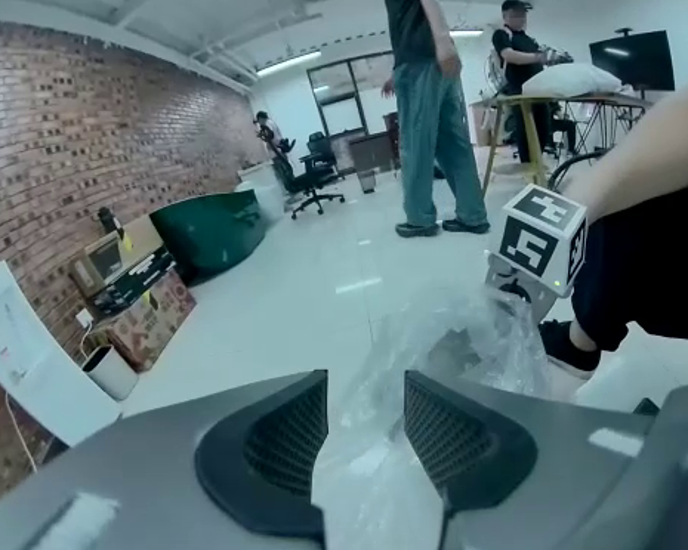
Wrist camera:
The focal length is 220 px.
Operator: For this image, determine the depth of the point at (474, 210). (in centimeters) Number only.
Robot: 110.0
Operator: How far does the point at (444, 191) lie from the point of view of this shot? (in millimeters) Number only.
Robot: 1945
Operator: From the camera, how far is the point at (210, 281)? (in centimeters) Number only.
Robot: 171.7
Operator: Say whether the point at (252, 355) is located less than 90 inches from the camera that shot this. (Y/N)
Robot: Y
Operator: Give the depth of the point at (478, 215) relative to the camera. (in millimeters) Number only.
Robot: 1100
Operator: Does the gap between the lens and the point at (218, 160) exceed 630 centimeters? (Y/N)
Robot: N
